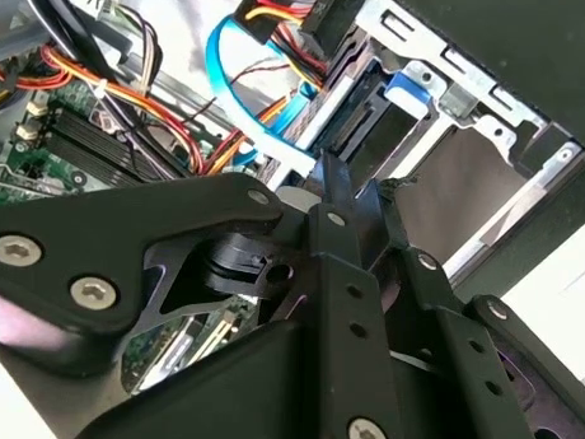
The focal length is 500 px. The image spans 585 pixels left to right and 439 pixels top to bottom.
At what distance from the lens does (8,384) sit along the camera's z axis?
6.7cm

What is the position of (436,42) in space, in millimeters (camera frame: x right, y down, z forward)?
(48, -59, 165)

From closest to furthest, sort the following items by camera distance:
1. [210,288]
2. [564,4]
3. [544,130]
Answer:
[210,288], [564,4], [544,130]

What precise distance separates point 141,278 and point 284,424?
0.031 meters

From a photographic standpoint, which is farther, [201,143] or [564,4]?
[201,143]

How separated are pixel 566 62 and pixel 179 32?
25.0 cm

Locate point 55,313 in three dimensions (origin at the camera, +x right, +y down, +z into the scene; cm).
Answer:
(-3.1, 1.2, 6.6)

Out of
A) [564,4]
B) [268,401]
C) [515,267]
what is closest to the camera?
[268,401]

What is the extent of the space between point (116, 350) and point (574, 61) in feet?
0.532

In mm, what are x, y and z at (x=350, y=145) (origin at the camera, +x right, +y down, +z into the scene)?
(23, -30, 203)

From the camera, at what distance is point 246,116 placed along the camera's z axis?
0.610 feet

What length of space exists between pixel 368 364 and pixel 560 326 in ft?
1.411

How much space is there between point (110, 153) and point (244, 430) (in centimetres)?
32.7

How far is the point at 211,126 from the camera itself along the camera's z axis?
363 millimetres

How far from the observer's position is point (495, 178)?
24.3 centimetres

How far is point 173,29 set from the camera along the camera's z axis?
0.336 metres

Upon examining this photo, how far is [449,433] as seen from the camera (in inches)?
3.07

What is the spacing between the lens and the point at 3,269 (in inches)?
2.65

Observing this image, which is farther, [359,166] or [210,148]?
[210,148]

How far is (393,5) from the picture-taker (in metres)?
0.161

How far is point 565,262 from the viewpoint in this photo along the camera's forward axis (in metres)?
0.400
